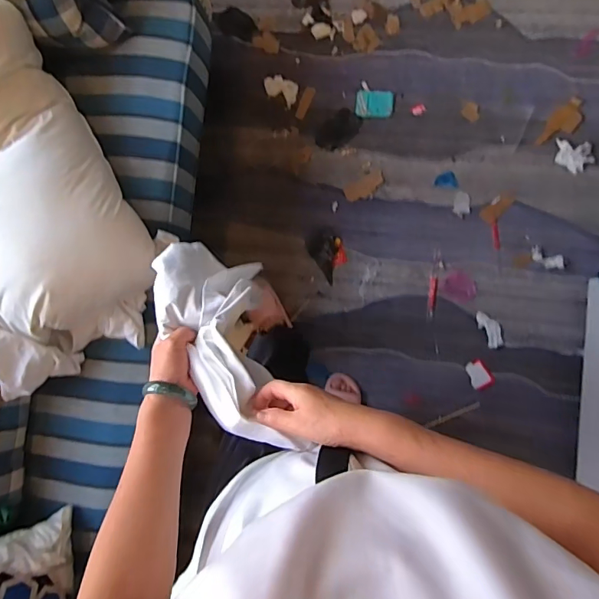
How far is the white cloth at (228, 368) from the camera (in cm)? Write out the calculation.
Opposite edges: (193, 242), (249, 440)
True span ~ 29.3 cm
Span in pixels = sqrt((249 - 193)**2 + (440 - 242)**2) = 206 px
Focal length ~ 440 px
Depth = focal length * true span / span in pixels = 440 * 29.3 / 206 = 62.6 cm
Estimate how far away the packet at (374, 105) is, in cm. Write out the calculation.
Opposite edges: (355, 103), (394, 103)
True span ~ 11.6 cm
Span in pixels = 394 - 355 = 39 px
Depth = focal length * true span / span in pixels = 440 * 11.6 / 39 = 130.9 cm
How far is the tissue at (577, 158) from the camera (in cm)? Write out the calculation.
Opposite edges: (554, 159), (595, 159)
True span ~ 11.4 cm
Span in pixels = 595 - 554 = 41 px
Depth = focal length * true span / span in pixels = 440 * 11.4 / 41 = 122.3 cm
